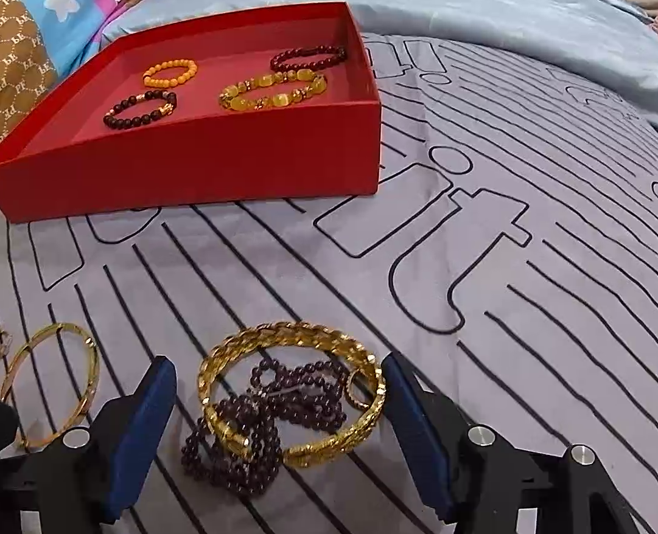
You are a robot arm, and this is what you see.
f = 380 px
Relative to the camera, the spot at pixel [507, 156] sits at a depth of 20.6 cm.
The depth of the spot at pixel [125, 67] is 31.7 cm.
Between the spot at pixel [9, 329] and the spot at pixel [123, 438], the nearer to the camera turns out to be the spot at pixel [123, 438].
The vector from the spot at pixel [386, 199] to the spot at pixel [266, 523] has a length of 14.9 cm.
Measured from the camera, the spot at pixel [386, 199] is 18.3 cm away.
Looking at the spot at pixel [377, 327] and the spot at pixel [266, 523], the one further back is the spot at pixel [377, 327].
